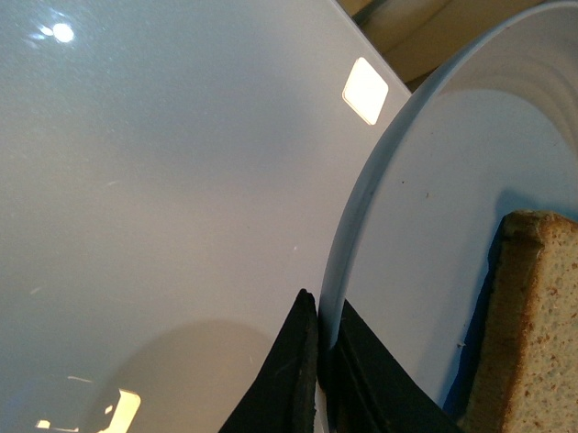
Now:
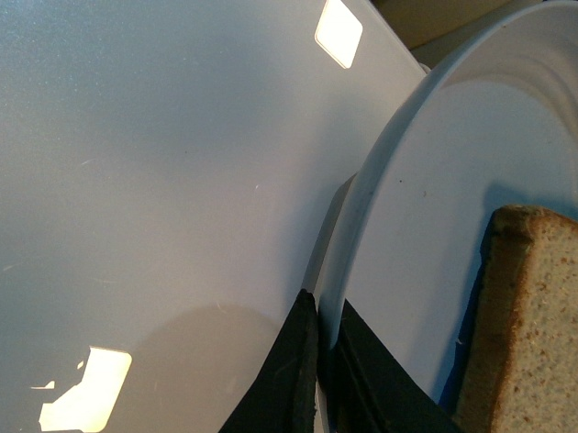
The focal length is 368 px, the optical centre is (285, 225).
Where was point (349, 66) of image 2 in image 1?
[374, 123]
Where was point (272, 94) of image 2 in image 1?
[306, 148]
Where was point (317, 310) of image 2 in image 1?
on the gripper
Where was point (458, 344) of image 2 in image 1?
moved
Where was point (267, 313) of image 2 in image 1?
hidden
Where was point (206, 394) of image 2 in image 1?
out of view
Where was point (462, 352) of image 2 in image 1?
moved
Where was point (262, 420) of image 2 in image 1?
on the gripper
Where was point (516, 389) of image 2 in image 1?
moved
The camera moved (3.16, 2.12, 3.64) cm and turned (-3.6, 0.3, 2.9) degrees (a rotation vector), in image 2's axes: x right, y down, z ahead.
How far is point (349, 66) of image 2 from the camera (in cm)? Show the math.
Match in image 1: (374, 123)
Lens distortion: small
With the camera's turn undone = (374, 123) rotated by (3.6, -0.3, -2.9) degrees = (368, 93)
Shift in y = 93 − 66 = 27 px
Pixels from centre = 93 − 225 = -132 px
Depth = (focal length × move down − pixels from centre × move ahead) / shift = (368 × 2.12 − (-132) × 3.64) / 27 = (780.16 − (-480.48)) / 27 = 1260.64 / 27 = 46.7 cm
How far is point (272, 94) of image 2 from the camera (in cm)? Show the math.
Match in image 1: (306, 148)
Lens distortion: small
With the camera's turn undone = (306, 148) rotated by (3.6, -0.3, -2.9) degrees = (300, 123)
Shift in y = 123 − 94 = 29 px
Pixels from centre = 123 − 225 = -102 px
Depth = (focal length × move down − pixels from centre × move ahead) / shift = (368 × 2.12 − (-102) × 3.64) / 29 = (780.16 − (-371.28)) / 29 = 1151.44 / 29 = 39.7 cm
